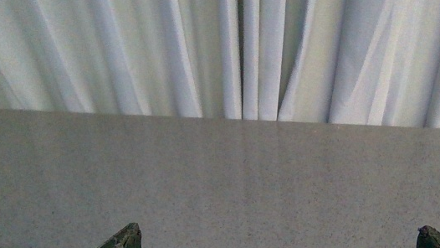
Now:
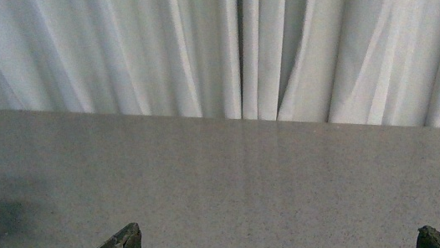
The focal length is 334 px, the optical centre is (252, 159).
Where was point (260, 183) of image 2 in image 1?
[261, 184]
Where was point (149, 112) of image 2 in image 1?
[149, 112]
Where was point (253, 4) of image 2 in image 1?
[254, 5]
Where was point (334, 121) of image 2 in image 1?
[334, 121]
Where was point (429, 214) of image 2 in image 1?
[429, 215]
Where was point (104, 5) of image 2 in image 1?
[104, 5]
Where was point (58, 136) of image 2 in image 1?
[59, 136]
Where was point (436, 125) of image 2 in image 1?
[436, 126]
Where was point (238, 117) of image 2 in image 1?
[239, 118]
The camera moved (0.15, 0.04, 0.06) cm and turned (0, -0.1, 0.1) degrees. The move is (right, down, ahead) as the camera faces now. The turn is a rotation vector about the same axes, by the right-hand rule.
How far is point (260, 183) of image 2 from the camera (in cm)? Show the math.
In image 1: (261, 184)
Lens distortion: small
Without the rotation = (261, 184) rotated by (0, 0.1, -0.1) degrees = (262, 184)
Parallax in x = 262 - 260 = 2 px, too small to triangulate
Depth by eye ≈ 51.5 cm
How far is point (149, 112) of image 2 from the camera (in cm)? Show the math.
In image 1: (149, 112)
Lens distortion: small
Without the rotation = (149, 112) rotated by (0, 0.1, -0.1) degrees = (150, 112)
Parallax in x = 150 - 149 = 1 px, too small to triangulate
Depth by eye ≈ 75.6 cm
